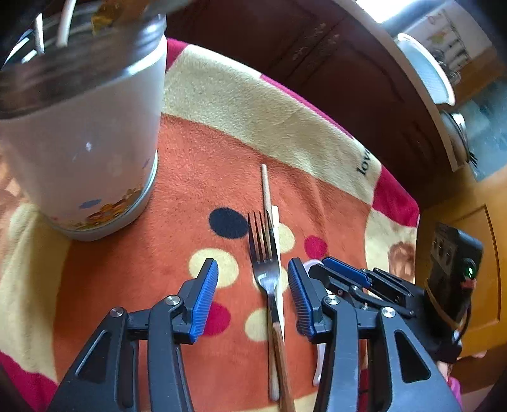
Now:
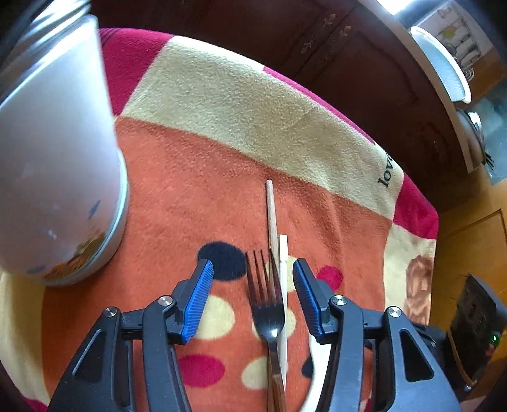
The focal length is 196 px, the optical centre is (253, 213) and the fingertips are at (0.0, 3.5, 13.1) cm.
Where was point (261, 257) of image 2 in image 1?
[259, 222]
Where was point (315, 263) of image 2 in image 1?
[303, 233]
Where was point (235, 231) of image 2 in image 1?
[238, 200]
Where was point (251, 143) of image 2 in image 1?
[250, 135]
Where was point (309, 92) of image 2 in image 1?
[297, 95]
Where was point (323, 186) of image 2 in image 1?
[307, 171]
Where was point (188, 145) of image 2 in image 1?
[201, 134]
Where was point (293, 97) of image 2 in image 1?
[283, 99]
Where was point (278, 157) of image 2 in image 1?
[271, 147]
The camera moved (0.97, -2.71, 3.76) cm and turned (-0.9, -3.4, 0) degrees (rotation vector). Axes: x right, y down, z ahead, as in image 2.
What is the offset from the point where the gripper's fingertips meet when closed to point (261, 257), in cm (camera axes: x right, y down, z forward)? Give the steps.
Match in image 1: (259, 222)
Lens distortion: small
Corrected for the turn = (259, 222) rotated by (0.9, 3.4, 0) degrees = (271, 219)
Parallax in y = 219 − 257 = -38 px
Pixels from centre = 219 − 213 = 6 px
Depth = (focal length × move down − pixels from centre × move ahead) ÷ parallax = (196 × (-2.71) − 6 × 3.76) ÷ (-38) = (-531.16 − 22.56) ÷ (-38) = -553.72 ÷ (-38) = 14.6 cm
Right of the camera = (x − centre x) × depth ÷ focal length = (261 − 253) × 14.6 ÷ 196 = 0.6 cm
Down from the camera = (y − centre y) × depth ÷ focal length = (257 − 213) × 14.6 ÷ 196 = 3.3 cm
Offset = (right, down, depth) − fingertips = (0.6, 3.3, 14.6) − (0.0, 3.5, 13.1) = (0.6, -0.2, 1.5) cm
Between the fingers? no
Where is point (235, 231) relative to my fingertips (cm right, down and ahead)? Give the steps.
Match in image 1: (238, 200)
Lens distortion: small
Corrected for the turn = (238, 200) rotated by (0.9, 3.4, 0) degrees = (250, 197)
Parallax in y = 197 − 231 = -34 px
Pixels from centre = 197 − 213 = -16 px
Depth = (focal length × move down − pixels from centre × move ahead) ÷ parallax = (196 × (-2.71) − (-16) × 3.76) ÷ (-34) = (-531.16 − (-60.16)) ÷ (-34) = -471 ÷ (-34) = 13.9 cm
Right of the camera = (x − centre x) × depth ÷ focal length = (235 − 253) × 13.9 ÷ 196 = -1.3 cm
Down from the camera = (y − centre y) × depth ÷ focal length = (231 − 213) × 13.9 ÷ 196 = 1.3 cm
Offset = (right, down, depth) − fingertips = (-1.3, 1.3, 13.9) − (0.0, 3.5, 13.1) = (-1.3, -2.2, 0.8) cm
Between the fingers? no
